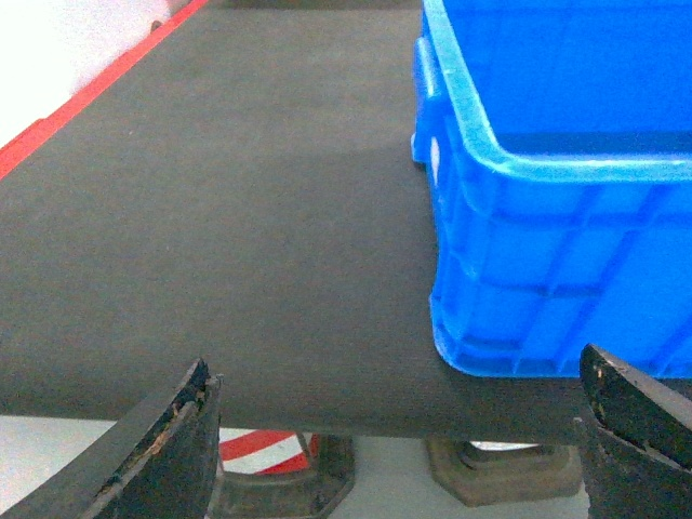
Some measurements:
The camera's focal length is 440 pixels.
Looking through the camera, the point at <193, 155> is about 0.51 metres away.
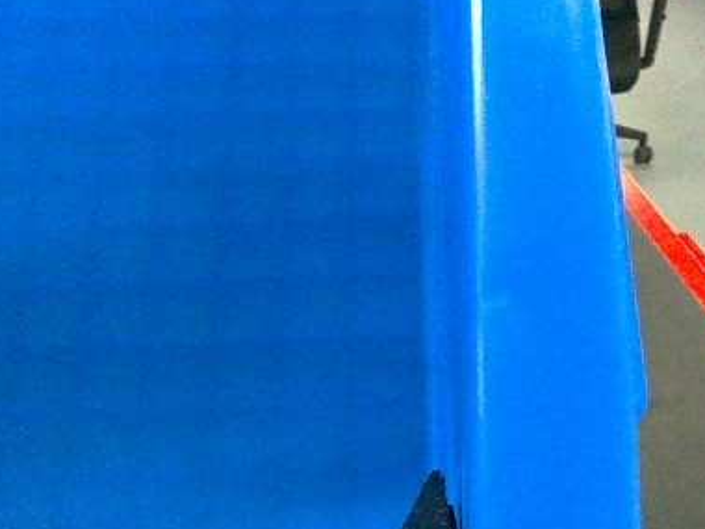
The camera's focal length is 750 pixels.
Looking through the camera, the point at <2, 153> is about 0.27 metres away.
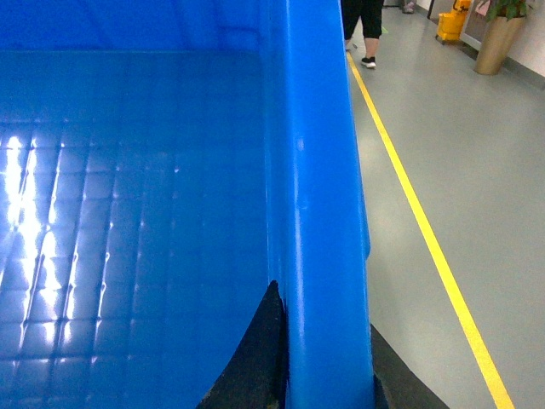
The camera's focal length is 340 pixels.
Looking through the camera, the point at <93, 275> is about 0.22 metres away.
